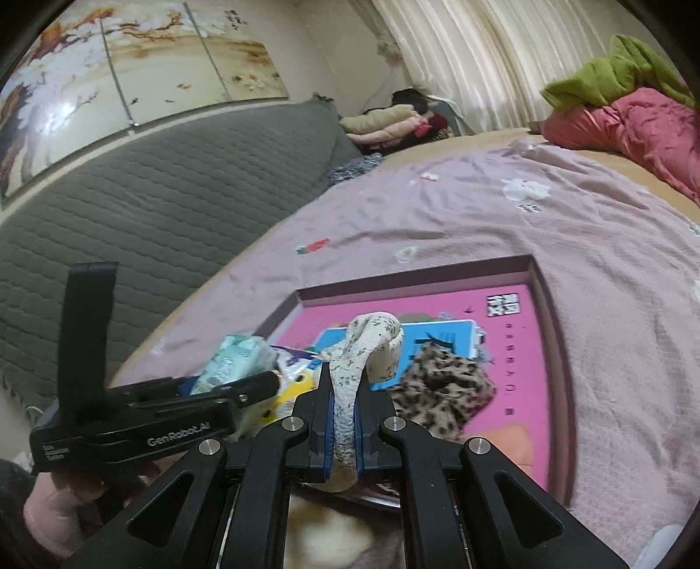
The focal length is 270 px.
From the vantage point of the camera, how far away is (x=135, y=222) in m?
0.552

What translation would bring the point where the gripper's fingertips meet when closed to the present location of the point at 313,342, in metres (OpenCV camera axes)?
(-0.037, 0.011, 0.172)

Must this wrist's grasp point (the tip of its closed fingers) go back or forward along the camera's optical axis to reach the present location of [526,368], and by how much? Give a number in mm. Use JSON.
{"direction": "forward", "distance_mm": 26}

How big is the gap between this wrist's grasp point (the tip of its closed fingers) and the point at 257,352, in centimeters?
8.4

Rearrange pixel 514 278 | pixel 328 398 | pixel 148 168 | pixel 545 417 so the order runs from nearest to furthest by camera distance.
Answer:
1. pixel 328 398
2. pixel 545 417
3. pixel 514 278
4. pixel 148 168

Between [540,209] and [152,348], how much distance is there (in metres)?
0.721

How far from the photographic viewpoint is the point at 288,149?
1.102 m

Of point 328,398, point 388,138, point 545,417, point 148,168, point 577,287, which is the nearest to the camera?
point 328,398

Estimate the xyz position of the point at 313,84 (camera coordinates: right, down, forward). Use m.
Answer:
(-0.268, -1.814, 1.734)

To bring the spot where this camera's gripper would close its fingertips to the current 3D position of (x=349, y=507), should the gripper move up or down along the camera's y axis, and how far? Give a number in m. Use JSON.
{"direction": "down", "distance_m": 0.087}

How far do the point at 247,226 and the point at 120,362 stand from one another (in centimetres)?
60.4

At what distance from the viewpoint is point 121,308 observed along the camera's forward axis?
500 millimetres

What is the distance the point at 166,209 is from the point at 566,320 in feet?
2.924

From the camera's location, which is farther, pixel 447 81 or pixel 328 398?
pixel 447 81

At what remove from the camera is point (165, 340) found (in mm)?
429

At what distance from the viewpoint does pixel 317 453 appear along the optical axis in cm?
6.8

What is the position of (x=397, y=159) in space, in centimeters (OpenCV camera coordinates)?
(26.8, -71.9, 124.0)

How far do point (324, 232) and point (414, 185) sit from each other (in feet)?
0.833

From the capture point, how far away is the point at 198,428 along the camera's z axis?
0.106 meters

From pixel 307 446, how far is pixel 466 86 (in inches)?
111.41

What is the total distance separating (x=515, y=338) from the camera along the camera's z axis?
182 millimetres

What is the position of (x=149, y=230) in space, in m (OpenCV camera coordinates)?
(-0.541, -0.193, 0.588)

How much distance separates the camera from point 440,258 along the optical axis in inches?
12.77

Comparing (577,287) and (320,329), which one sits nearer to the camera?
(577,287)

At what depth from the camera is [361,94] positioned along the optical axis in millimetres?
2107

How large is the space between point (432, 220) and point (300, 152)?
1.018m

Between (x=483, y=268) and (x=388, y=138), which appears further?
(x=388, y=138)
